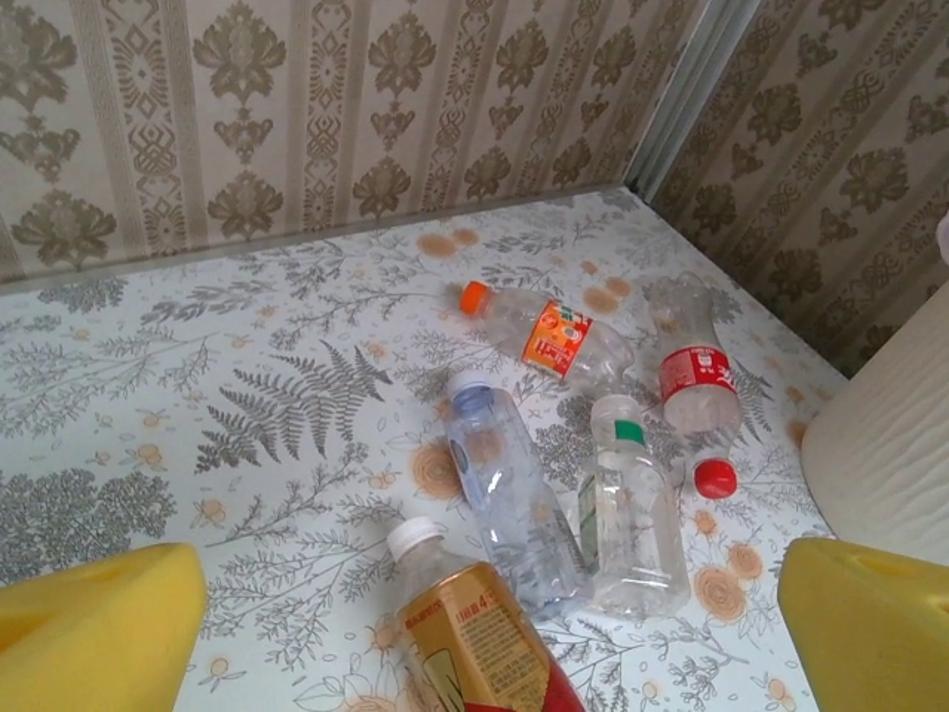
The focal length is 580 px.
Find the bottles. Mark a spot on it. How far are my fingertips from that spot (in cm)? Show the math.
Where the fingertips would meet: pixel (490, 568), depth ≈ 9.4 cm
Bottles: pixel (504, 491), depth ≈ 38.0 cm
Ahead = object depth - fingertip depth = 38.0 - 9.4 = 28.6 cm
Right of the fingertips ≈ 1.5 cm
Down from the fingertips ≈ 5.4 cm
Distance = sqrt(ahead^2 + right^2 + down^2) = sqrt(28.6^2 + 1.5^2 + 5.4^2) = 29.1 cm
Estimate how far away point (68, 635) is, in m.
0.066
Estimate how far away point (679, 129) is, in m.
0.787
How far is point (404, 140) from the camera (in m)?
0.580
